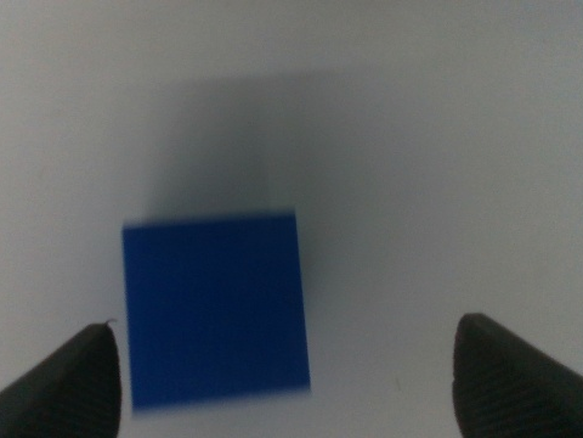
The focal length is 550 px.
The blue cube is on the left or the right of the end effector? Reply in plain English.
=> Left, no doubt.
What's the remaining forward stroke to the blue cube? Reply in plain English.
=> Roughly 1.5 inches ahead of the tips.
